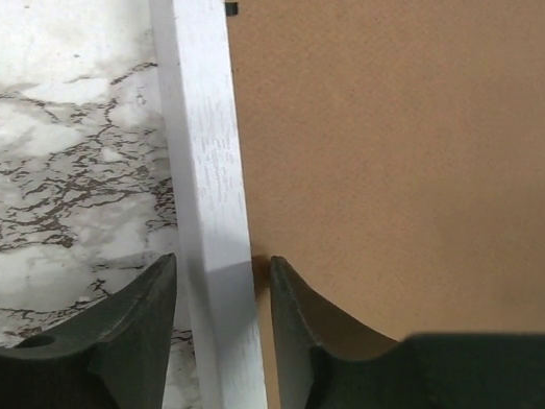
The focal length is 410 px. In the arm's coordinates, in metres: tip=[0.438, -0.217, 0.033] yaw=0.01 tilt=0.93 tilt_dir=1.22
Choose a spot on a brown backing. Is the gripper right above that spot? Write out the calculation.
Brown backing: at (405, 101)
Going straight down, the gripper lands at: (222, 265)
Error right in the picture ≈ 0.086 m
Error up in the picture ≈ 0.067 m
Picture right, in the arm's axes = (cos(yaw), sin(yaw)) = (cos(0.01), sin(0.01)) = (1.000, 0.010)
Picture up, in the arm's axes = (-sin(yaw), cos(yaw)) = (-0.010, 1.000)
Move = error right × picture right + error up × picture up = 0.086 × (1.000, 0.010) + 0.067 × (-0.010, 1.000) = (0.085, 0.068) m
Goal = tip + move = (0.438, -0.217) + (0.085, 0.068) = (0.523, -0.149) m
Distance to move = √(0.085² + 0.068²) = 0.109 m
Lined up (within 0.02 m)? 0.109 ≥ 0.02, so no
